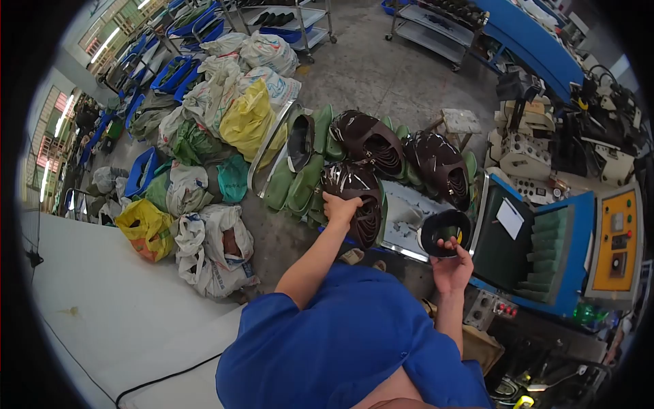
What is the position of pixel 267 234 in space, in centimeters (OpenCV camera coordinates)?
(-61.6, 22.7, 165.1)

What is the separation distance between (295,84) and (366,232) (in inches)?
68.14

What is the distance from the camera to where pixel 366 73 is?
1944mm

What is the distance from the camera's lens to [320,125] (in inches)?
33.12

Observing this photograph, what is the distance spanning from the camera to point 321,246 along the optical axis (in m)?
0.513

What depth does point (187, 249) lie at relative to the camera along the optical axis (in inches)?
42.98

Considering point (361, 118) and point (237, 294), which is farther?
point (237, 294)

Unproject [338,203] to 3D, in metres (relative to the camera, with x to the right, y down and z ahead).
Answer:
(-0.010, -0.008, 0.604)

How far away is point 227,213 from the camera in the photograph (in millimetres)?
1350

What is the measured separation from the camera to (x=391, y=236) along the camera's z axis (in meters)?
0.852

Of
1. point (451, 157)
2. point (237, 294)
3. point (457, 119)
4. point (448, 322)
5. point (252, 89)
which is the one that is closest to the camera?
point (448, 322)

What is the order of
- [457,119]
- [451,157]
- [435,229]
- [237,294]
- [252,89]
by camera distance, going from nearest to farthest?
[435,229]
[451,157]
[252,89]
[457,119]
[237,294]

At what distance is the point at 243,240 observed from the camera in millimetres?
1374

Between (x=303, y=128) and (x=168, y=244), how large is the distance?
150.5cm

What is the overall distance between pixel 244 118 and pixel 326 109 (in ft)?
2.146

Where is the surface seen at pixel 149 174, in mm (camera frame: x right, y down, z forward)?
(-1951, -324, 1427)

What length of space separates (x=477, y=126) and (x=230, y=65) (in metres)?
1.902

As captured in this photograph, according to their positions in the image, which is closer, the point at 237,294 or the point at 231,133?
the point at 231,133

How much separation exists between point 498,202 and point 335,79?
1902 millimetres

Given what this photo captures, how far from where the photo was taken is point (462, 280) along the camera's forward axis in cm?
41.5

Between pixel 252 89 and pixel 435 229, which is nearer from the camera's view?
pixel 435 229

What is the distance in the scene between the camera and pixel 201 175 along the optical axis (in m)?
1.545

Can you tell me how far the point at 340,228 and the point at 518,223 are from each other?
1.105 metres
